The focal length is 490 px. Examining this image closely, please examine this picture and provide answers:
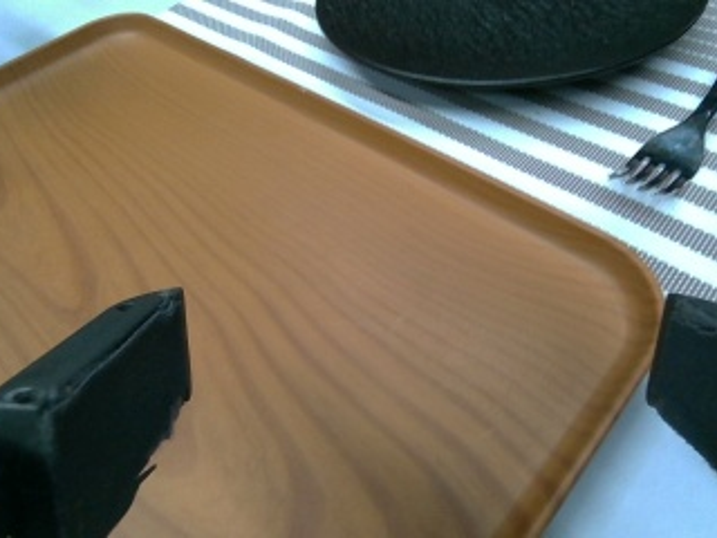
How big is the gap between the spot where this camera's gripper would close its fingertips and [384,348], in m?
0.056

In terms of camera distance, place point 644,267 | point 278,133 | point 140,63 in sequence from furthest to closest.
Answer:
point 140,63, point 278,133, point 644,267

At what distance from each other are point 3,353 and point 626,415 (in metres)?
0.218

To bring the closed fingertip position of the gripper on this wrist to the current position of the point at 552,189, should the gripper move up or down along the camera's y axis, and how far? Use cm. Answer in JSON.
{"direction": "up", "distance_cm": 4.0}

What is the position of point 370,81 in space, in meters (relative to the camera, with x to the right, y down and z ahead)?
(0.007, -0.102, 0.265)

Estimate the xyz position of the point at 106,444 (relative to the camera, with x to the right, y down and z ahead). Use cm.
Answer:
(-3.4, 2.3, 6.5)

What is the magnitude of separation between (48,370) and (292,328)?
0.370ft

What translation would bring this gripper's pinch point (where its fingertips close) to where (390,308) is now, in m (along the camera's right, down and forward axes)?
(0.000, 0.007, 0.061)

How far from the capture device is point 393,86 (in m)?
0.261

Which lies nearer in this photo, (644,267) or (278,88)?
(644,267)

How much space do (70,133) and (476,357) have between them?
0.248m

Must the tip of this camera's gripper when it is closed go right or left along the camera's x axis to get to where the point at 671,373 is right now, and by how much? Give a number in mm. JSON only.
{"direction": "right", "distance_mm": 43}

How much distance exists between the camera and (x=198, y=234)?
0.209m

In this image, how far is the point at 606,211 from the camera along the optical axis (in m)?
0.191

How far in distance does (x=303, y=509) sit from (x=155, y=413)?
0.253 feet

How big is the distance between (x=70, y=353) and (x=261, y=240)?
13.7 cm

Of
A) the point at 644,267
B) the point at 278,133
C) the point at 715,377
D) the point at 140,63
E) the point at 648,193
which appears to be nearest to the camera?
the point at 715,377

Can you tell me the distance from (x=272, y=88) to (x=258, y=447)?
186 millimetres

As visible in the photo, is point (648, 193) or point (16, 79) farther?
point (16, 79)

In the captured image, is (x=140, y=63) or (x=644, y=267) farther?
(x=140, y=63)

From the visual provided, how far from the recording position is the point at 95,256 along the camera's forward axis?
0.210 meters

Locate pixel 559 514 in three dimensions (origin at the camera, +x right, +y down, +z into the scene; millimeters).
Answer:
(54, 66, 130)

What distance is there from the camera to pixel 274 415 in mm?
155

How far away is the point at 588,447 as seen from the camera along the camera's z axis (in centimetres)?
12.9

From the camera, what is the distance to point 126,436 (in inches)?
2.75

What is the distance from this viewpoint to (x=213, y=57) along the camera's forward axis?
0.287 metres

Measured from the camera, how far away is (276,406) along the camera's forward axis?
0.515 ft
